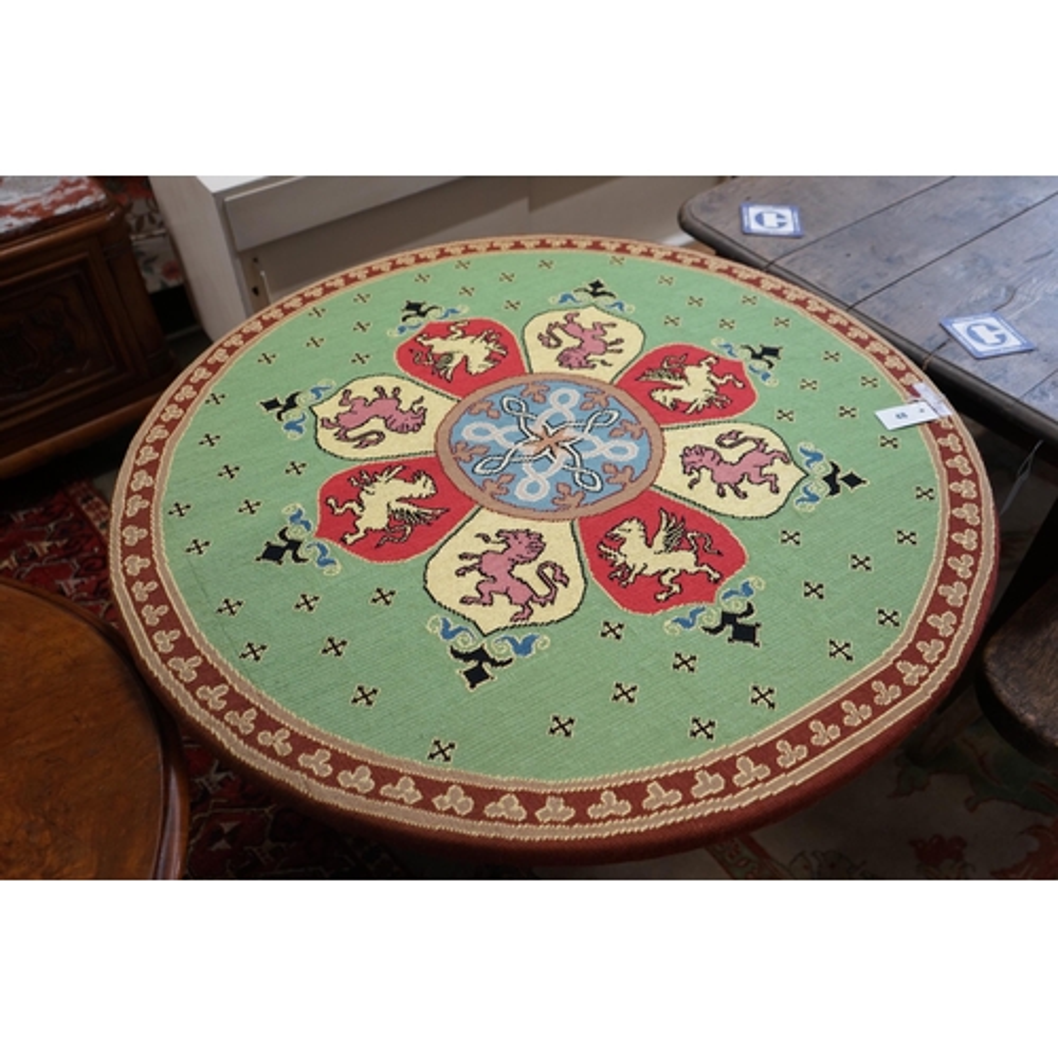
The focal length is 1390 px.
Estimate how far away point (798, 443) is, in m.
1.602
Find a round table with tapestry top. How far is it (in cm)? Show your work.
Pixel: (549, 549)
Edge pixels: (111, 542), (993, 555)
Apparent span = sqrt((993 - 111)^2 + (555 - 542)^2) = 882 px
Physical span: about 94.0 cm
Distance from the camera = focal length * physical span / apparent span = 1390 * 94.0 / 882 = 148.1 cm
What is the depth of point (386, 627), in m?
1.416
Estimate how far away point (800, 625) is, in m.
1.417
